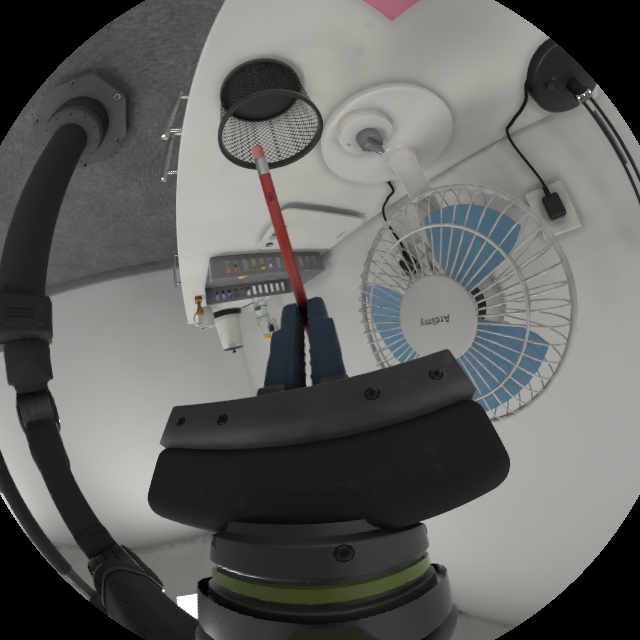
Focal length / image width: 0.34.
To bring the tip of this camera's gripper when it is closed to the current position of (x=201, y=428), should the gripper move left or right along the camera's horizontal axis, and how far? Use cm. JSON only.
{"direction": "left", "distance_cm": 3.1}

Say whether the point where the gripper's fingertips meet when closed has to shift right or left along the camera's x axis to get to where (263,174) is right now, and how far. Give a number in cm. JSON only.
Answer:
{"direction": "left", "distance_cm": 2.6}

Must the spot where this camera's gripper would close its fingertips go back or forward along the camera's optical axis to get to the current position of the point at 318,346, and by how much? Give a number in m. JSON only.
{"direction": "back", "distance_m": 0.050}

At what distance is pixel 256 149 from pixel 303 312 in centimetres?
11.6

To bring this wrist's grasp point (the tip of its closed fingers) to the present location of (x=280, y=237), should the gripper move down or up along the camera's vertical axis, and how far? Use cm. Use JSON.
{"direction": "up", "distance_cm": 4.7}

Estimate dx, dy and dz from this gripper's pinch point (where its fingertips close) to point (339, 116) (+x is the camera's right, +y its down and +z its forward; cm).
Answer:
(3.3, -23.3, 2.4)

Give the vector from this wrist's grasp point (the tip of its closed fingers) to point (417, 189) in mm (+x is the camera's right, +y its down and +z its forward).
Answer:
(129, -154, 64)

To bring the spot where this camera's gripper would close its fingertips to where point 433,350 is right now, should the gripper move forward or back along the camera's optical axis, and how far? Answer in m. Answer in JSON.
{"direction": "forward", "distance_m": 0.027}

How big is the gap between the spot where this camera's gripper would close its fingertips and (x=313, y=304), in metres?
0.017

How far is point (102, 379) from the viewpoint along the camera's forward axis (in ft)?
3.759

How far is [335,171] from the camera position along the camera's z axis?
288mm

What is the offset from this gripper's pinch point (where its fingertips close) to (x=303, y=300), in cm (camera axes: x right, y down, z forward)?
(-0.1, -0.8, -0.8)

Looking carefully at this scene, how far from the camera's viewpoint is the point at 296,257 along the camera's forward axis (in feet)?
2.033

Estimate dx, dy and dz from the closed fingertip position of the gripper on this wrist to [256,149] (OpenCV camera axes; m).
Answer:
(-0.031, -0.104, -0.047)

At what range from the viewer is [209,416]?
2.63 inches

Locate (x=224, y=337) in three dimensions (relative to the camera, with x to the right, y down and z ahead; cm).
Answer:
(-52.0, 9.5, 111.7)

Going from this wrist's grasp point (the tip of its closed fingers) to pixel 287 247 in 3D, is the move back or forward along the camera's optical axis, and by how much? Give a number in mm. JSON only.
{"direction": "back", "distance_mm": 21}

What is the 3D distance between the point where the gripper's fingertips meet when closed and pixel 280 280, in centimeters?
73.3
